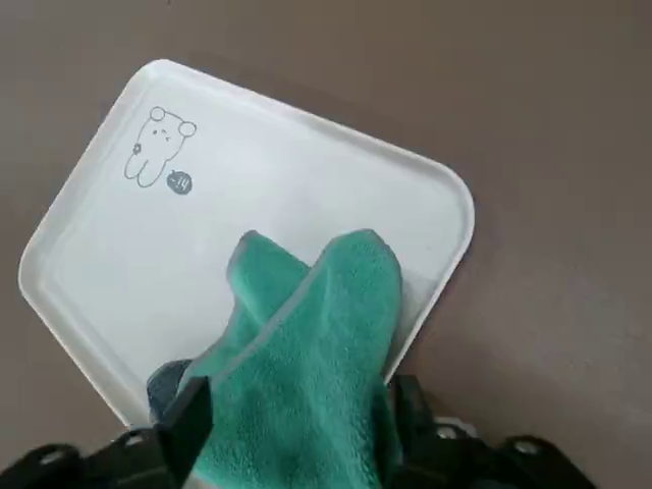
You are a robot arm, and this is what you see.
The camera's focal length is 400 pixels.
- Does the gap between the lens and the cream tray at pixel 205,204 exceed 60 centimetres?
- no
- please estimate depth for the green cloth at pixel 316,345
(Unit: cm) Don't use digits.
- sixteen centimetres
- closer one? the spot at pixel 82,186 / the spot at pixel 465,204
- the spot at pixel 465,204
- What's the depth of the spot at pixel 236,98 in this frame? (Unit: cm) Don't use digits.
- twenty-nine centimetres
